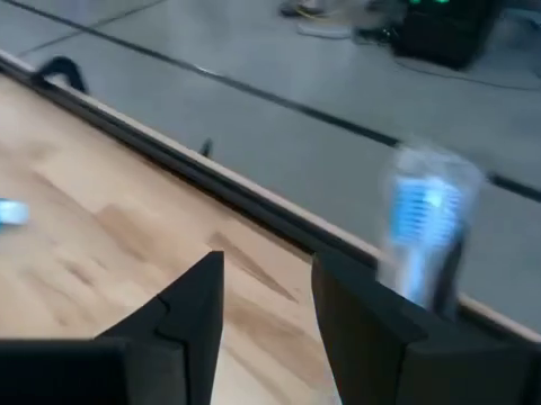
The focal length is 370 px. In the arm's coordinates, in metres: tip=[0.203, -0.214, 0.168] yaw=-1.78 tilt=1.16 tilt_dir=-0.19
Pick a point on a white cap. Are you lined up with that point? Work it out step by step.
White cap: pixel (9, 209)
Going straight down, the gripper lands: below the image
Offset right in the image ≈ -0.242 m
Offset up in the image ≈ 0.191 m
Image right, in the arm's axes = (cos(yaw), sin(yaw)) = (cos(-1.78), sin(-1.78)) = (-0.208, -0.978)
Image up, in the arm's axes = (-sin(yaw), cos(yaw)) = (0.978, -0.208)
Move = offset right × image right + offset up × image up = -0.242 × (-0.208, -0.978) + 0.191 × (0.978, -0.208) = (0.237, 0.197) m
New position = tip + move = (0.203, -0.214) + (0.237, 0.197) = (0.440, -0.017) m
Distance to move = √(0.237² + 0.197²) = 0.308 m
Lined up (within 0.02 m)? 0.308 ≥ 0.02, so no
